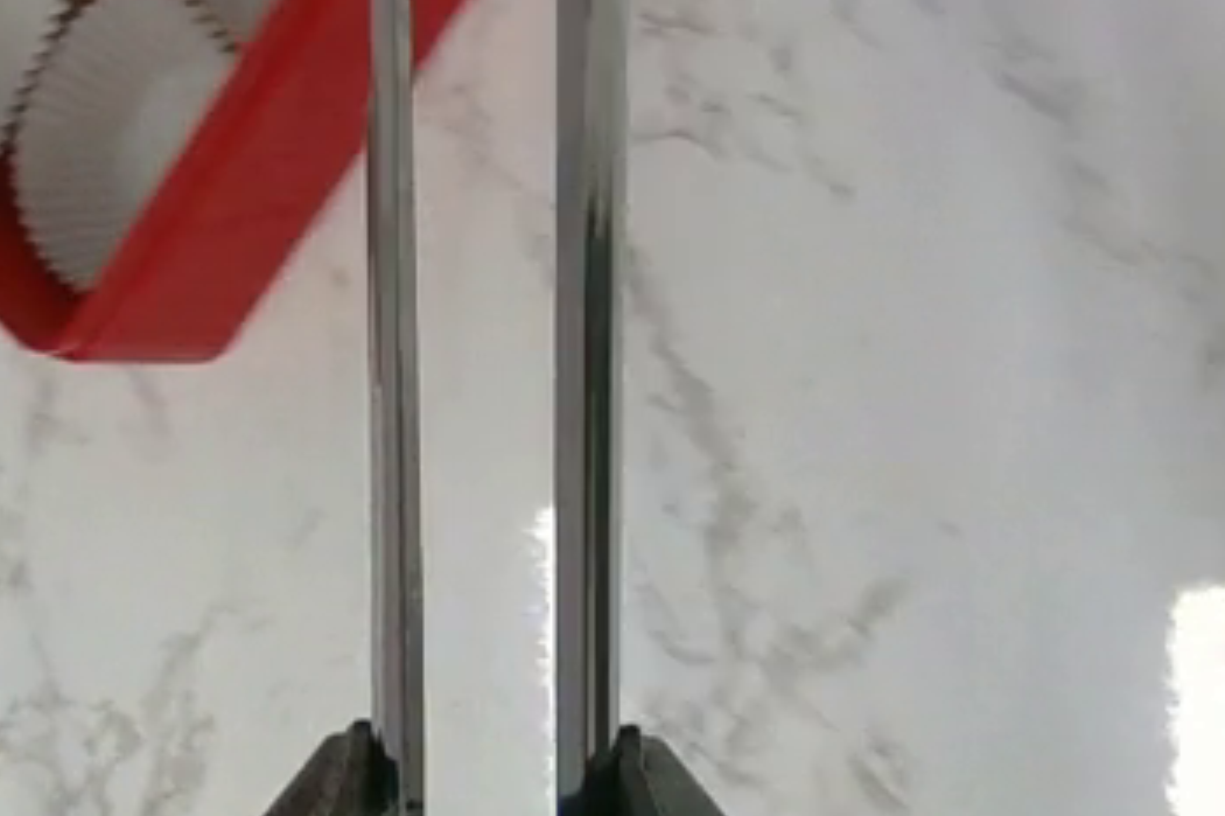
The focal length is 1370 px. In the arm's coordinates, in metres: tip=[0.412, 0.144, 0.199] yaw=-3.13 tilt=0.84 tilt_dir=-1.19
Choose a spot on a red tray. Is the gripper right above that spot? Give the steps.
Red tray: at (253, 180)
Going straight down, the gripper lands at: (796, 591)
Gap right in the image ≈ -0.117 m
Gap up in the image ≈ 0.095 m
Image right, in the arm's axes = (cos(yaw), sin(yaw)) = (cos(-3.13), sin(-3.13)) = (-1.000, -0.012)
Image up, in the arm's axes = (-sin(yaw), cos(yaw)) = (0.012, -1.000)
Move = gap right × image right + gap up × image up = -0.117 × (-1.000, -0.012) + 0.095 × (0.012, -1.000) = (0.118, -0.094) m
Target = tip + move = (0.412, 0.144) + (0.118, -0.094) = (0.530, 0.050) m
Distance to move = √(0.118² + (-0.094)²) = 0.151 m
Lined up (within 0.02 m)? 0.151 ≥ 0.02, so no
